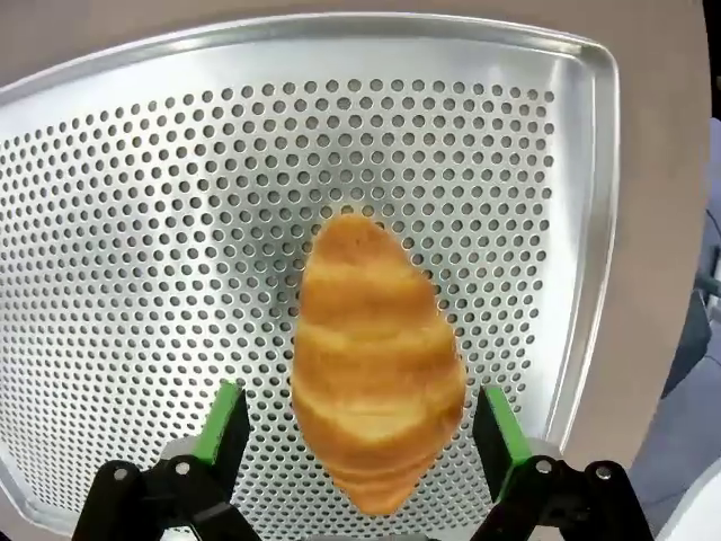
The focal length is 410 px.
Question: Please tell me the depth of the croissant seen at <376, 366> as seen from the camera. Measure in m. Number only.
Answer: 0.132

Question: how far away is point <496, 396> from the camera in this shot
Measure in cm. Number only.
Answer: 12.2

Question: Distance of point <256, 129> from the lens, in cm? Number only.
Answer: 14.6

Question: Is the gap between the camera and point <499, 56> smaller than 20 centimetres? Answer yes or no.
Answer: Yes.

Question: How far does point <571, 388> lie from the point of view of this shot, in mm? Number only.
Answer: 188

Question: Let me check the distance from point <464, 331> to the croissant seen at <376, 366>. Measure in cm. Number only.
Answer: 6.3

